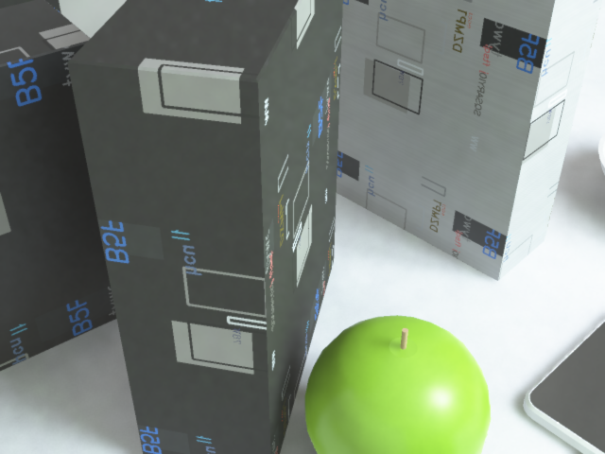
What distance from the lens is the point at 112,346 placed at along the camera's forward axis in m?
0.445

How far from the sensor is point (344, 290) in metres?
0.481

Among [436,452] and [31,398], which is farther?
[31,398]

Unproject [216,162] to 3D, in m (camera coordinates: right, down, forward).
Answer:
(-0.028, -0.022, 0.271)

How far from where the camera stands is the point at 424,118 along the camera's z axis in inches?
18.47

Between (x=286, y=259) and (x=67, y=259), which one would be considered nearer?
(x=286, y=259)

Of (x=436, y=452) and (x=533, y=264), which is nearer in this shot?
(x=436, y=452)

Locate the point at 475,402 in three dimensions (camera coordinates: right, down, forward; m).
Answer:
(0.072, 0.073, 0.338)

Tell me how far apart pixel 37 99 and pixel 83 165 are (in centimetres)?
4.4

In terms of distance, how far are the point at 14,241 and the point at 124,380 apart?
0.092 meters

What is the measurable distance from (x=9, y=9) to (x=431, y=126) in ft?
0.763

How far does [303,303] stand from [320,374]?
0.058 m

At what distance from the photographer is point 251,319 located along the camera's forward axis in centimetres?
31.3

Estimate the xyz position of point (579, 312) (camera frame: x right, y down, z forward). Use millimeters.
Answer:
(159, 49, 467)

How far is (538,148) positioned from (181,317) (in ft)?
0.745

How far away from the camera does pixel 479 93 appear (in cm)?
43.3

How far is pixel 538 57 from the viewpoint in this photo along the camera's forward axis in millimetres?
398

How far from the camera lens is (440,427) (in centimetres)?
32.7

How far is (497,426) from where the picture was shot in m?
0.404

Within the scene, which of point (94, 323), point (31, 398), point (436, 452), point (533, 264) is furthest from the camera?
point (533, 264)

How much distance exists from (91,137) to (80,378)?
0.631ft

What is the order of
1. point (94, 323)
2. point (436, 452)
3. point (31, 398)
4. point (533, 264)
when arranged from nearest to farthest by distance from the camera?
1. point (436, 452)
2. point (31, 398)
3. point (94, 323)
4. point (533, 264)

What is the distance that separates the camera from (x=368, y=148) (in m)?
0.515
